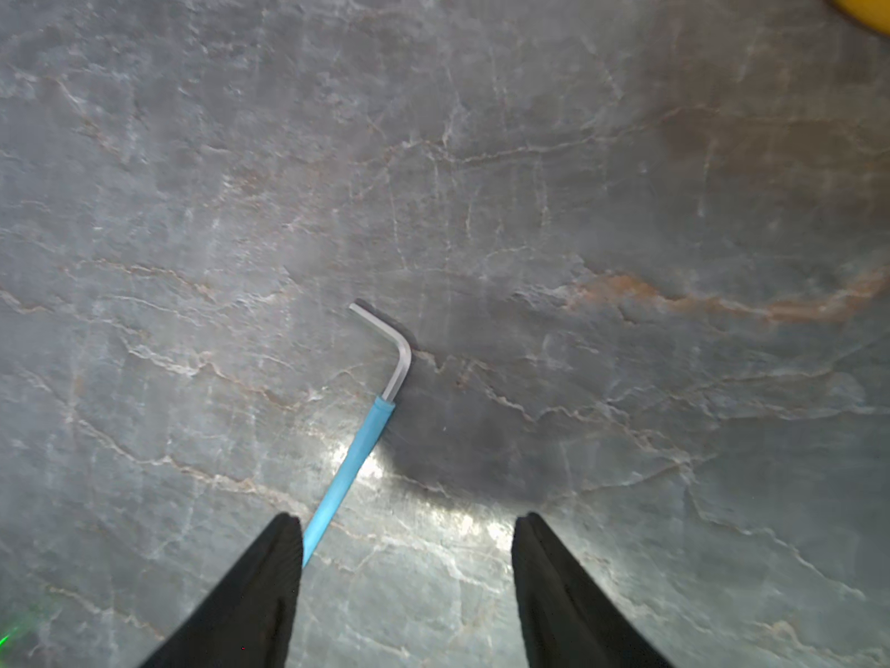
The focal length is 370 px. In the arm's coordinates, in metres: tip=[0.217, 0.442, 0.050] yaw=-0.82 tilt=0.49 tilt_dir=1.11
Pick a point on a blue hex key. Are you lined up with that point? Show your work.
Blue hex key: pixel (349, 462)
Where the gripper would land: (421, 482)
Offset right in the picture ≈ -0.025 m
Offset up in the picture ≈ 0.007 m
Picture right, in the arm's axes = (cos(yaw), sin(yaw)) = (cos(-0.82), sin(-0.82)) = (0.682, -0.731)
Picture up, in the arm's axes = (-sin(yaw), cos(yaw)) = (0.731, 0.682)
Move = offset right * picture right + offset up * picture up = -0.025 * (0.682, -0.731) + 0.007 * (0.731, 0.682) = (-0.012, 0.023) m
Goal = tip + move = (0.217, 0.442) + (-0.012, 0.023) = (0.205, 0.465) m
Distance to move = sqrt((-0.012)^2 + 0.023^2) = 0.026 m
Lined up (within 0.02 m)? 0.026 >= 0.02, so no
